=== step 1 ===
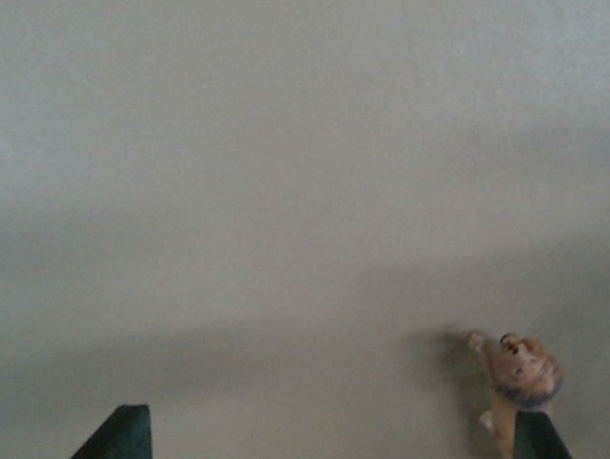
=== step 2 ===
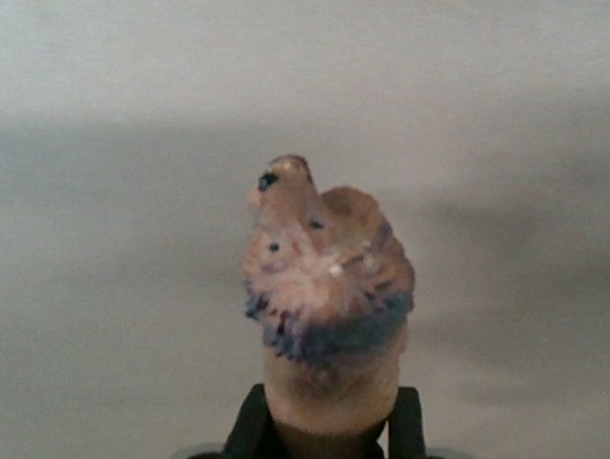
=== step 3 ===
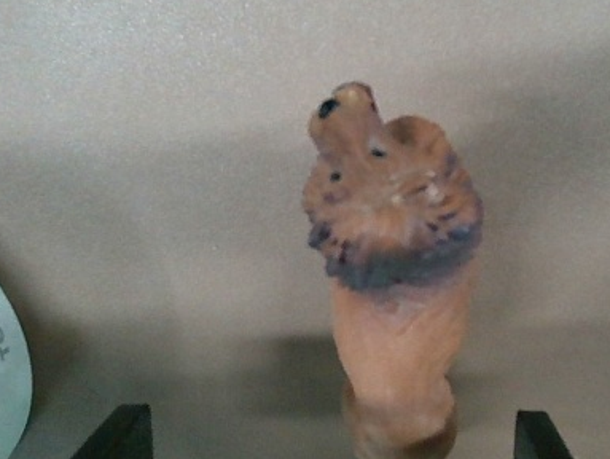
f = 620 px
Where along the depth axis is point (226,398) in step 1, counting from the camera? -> 364 millimeters or so.
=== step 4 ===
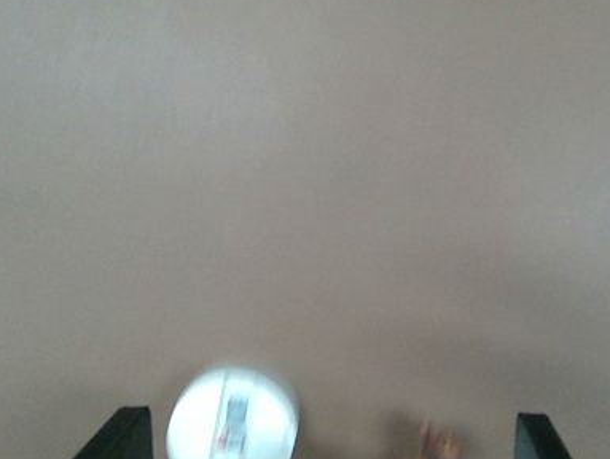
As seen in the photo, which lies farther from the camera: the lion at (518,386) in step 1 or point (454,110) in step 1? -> It would be point (454,110) in step 1.
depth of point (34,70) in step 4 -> Its depth is about 603 millimeters.
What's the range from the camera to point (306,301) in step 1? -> Looks like 355 millimeters.
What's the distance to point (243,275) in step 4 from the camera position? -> The camera is 609 millimeters from point (243,275) in step 4.
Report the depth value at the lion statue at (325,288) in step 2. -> The depth is 105 millimeters.
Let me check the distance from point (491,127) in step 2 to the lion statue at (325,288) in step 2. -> Around 126 millimeters, point to point.
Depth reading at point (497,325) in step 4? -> The depth is 597 millimeters.
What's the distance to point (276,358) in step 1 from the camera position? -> That's 360 millimeters.
